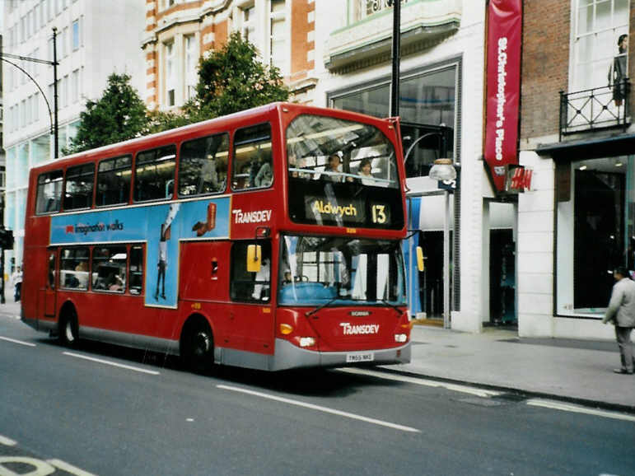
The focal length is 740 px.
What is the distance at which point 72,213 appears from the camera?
15414 mm

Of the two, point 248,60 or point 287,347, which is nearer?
point 287,347

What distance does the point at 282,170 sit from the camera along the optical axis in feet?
33.2

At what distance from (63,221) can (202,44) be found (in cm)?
1574

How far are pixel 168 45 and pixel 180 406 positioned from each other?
26.0 meters

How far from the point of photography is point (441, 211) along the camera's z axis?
20098 mm

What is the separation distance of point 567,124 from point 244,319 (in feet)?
31.6

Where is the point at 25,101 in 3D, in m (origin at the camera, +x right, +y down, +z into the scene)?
(-21.05, -9.84, 53.14)

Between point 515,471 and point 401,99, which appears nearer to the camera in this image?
point 515,471

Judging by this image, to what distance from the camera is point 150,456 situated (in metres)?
6.48

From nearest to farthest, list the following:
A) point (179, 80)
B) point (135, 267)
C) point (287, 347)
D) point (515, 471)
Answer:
point (515, 471)
point (287, 347)
point (135, 267)
point (179, 80)

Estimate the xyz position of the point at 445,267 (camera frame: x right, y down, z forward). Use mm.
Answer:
(3297, 751, 19097)

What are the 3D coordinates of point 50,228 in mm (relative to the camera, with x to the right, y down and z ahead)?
(-5888, -209, 16251)

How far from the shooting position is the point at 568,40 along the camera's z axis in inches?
656

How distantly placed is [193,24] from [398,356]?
22.9 meters

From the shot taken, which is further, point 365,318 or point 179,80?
point 179,80

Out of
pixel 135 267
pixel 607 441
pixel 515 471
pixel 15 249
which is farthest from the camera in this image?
pixel 15 249

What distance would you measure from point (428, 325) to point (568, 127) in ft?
21.7

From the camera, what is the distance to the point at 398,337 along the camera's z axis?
36.0ft

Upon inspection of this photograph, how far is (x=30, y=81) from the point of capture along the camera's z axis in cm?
5265

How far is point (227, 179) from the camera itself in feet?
37.0

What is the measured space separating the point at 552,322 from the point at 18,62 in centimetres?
4798

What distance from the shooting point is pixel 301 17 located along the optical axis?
24.8 m
